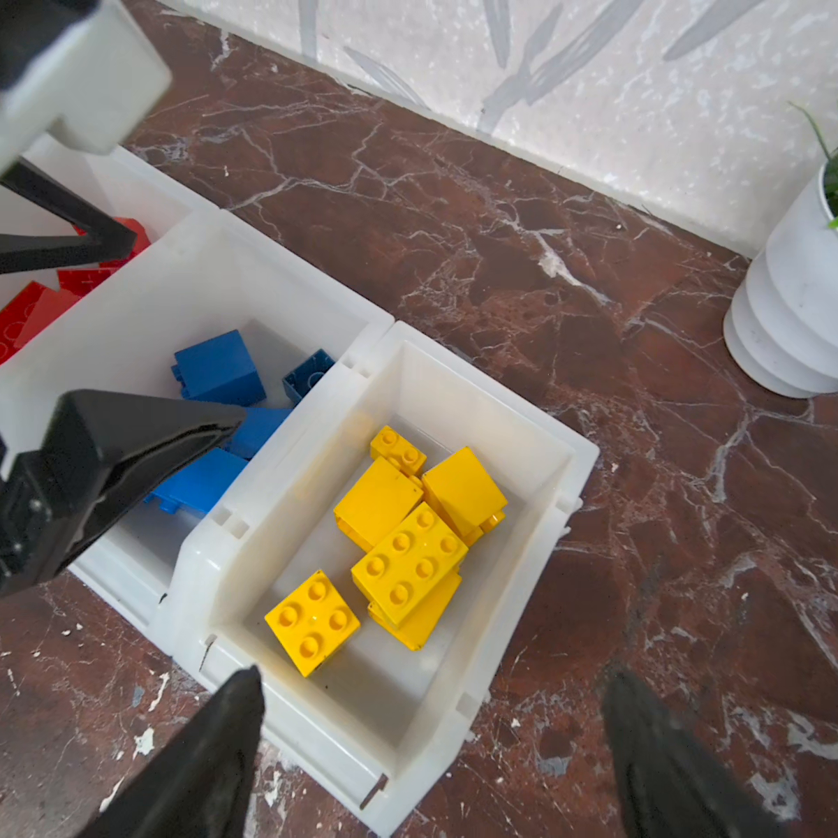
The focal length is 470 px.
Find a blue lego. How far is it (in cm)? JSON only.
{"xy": [214, 371], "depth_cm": 27.7}
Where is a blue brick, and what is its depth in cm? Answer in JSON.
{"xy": [195, 487], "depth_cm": 24.7}
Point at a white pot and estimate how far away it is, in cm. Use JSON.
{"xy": [824, 324], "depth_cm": 28.6}
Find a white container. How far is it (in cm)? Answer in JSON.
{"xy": [377, 717], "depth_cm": 24.1}
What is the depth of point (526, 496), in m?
0.27
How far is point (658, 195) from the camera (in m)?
0.45
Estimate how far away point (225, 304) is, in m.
0.29
